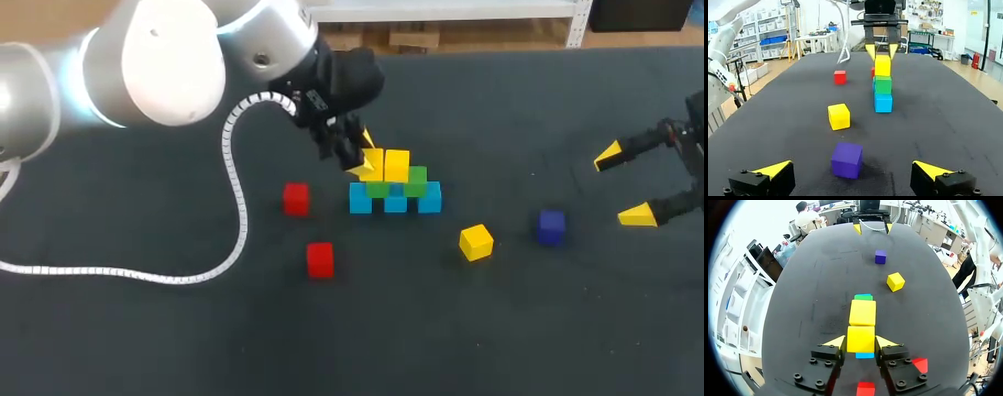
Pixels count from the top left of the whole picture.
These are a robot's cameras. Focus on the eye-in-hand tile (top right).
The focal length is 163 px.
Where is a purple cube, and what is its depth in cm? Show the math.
Location: (845, 160)
Opposite edges: (832, 158), (861, 162)
Size in pixels = sqrt((861 - 832)^2 + (162 - 158)^2) = 29 px
True size: about 3.2 cm
Depth = focal length * true size / size in pixels = 163 * 3.2 / 29 = 18.0 cm
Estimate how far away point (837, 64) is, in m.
0.609
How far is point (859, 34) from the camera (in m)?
4.198
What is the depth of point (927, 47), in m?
4.065
